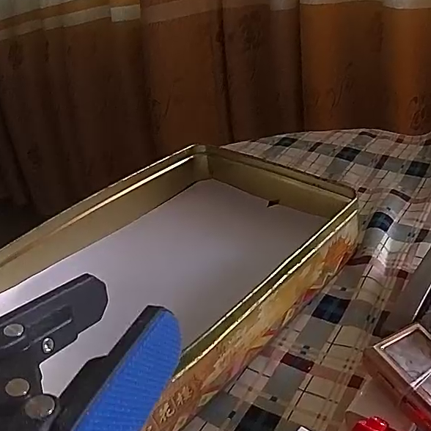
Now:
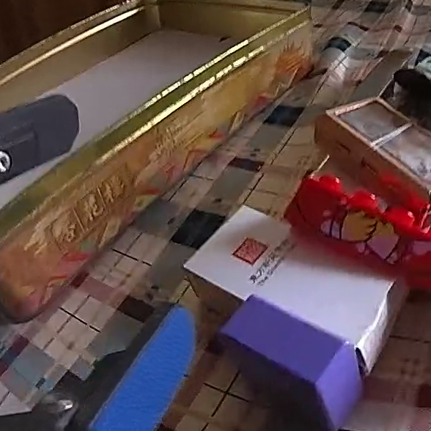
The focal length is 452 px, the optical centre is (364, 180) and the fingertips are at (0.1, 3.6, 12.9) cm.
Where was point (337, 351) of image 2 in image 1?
out of view
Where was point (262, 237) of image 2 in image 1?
out of view
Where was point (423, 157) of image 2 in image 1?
out of view
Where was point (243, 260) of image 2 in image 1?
out of view
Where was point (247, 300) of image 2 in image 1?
out of view
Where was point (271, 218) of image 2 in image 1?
out of view
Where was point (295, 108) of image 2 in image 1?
[341, 301]
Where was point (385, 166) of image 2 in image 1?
[423, 406]
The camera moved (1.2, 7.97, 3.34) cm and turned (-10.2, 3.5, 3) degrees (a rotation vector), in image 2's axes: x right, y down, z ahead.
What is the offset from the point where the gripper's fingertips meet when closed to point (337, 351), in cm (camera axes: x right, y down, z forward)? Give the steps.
Same point in image 1: out of view, so can't triangulate
Estimated depth ≈ 12.1 cm
Right of the camera ≈ -0.8 cm
Down from the camera ≈ 4.8 cm
From the fingertips = (right, down, depth) - fingertips = (-0.8, 4.8, 12.1) - (0.1, 3.6, 12.9) = (-0.9, 1.2, -0.8) cm
Would closing now pinch that exact spot? yes
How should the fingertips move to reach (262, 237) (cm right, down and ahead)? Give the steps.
Same point in image 1: out of view, so can't triangulate
Estimated depth ≈ 17.2 cm
Right of the camera = (x - centre x) * depth / focal length = (262 - 364) * 17.2 / 452 = -3.9 cm
Down from the camera = (y - centre y) * depth / focal length = (237 - 180) * 17.2 / 452 = 2.2 cm
From the fingertips = (right, down, depth) - fingertips = (-3.9, 2.2, 17.2) - (0.1, 3.6, 12.9) = (-4.0, -1.4, 4.3) cm
Would closing now pinch that exact spot? no
